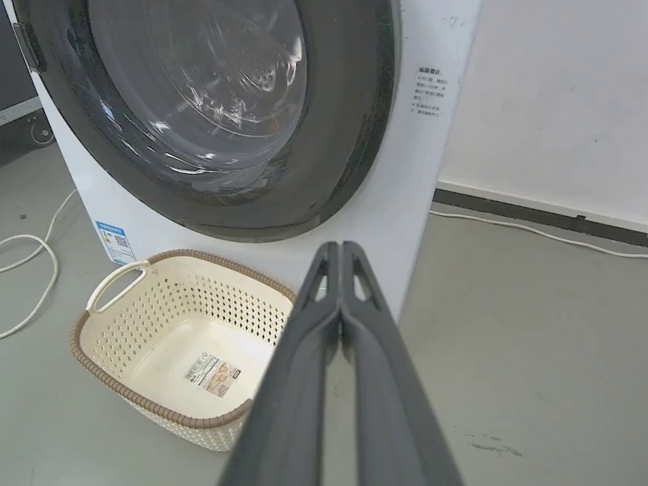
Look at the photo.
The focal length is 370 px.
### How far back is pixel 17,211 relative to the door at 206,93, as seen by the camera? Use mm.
487mm.

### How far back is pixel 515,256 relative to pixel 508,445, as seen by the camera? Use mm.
326mm.

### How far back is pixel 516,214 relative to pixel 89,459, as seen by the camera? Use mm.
449mm.

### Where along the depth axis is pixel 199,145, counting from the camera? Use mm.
Somewhere near 545mm.

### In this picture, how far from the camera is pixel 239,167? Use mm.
Looks like 508mm.

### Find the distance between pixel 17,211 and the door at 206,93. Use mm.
My estimate is 836mm.

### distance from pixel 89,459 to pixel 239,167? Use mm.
Best guess: 476mm.

